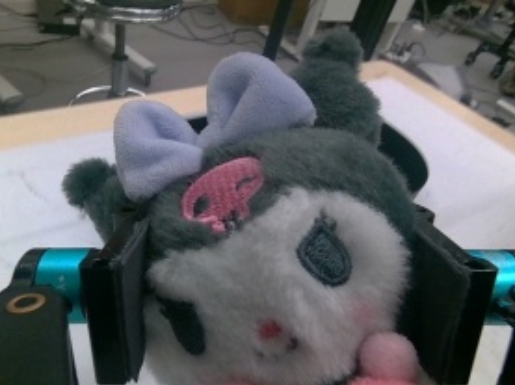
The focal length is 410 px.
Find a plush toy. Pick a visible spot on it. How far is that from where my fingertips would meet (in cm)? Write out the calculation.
Where the fingertips would meet: pixel (267, 249), depth ≈ 11.4 cm
Plush toy: pixel (272, 194), depth ≈ 7.8 cm
Forward = object depth − fingertip depth = 7.8 − 11.4 = -3.6 cm
Right of the fingertips ≈ -0.2 cm
Down from the fingertips ≈ -1.3 cm
Total distance = √(forward² + right² + down²) = √((-3.6)² + (-0.2)² + (-1.3)²) = 3.8 cm
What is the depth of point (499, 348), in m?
0.280
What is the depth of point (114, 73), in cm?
116.5
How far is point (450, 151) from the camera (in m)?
0.477
